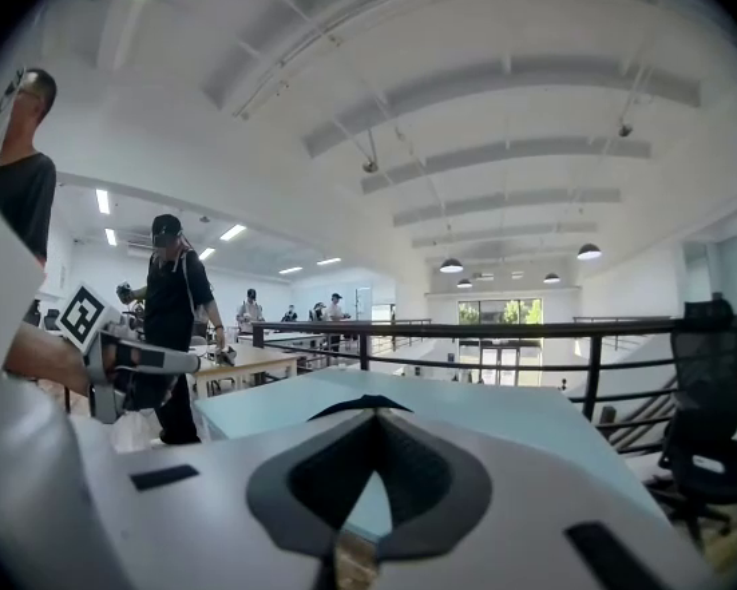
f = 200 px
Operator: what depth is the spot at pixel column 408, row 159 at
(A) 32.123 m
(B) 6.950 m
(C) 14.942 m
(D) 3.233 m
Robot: D
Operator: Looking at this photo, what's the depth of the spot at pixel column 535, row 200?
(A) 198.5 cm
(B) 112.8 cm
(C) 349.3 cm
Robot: C
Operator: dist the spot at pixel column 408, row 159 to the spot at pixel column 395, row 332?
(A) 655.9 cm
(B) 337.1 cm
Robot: B
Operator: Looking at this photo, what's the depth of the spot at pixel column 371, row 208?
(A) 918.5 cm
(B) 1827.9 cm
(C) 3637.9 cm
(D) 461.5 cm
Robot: D
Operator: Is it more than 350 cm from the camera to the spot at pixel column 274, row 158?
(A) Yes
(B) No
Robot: B
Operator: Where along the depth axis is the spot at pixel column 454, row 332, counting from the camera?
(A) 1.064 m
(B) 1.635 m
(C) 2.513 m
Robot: A
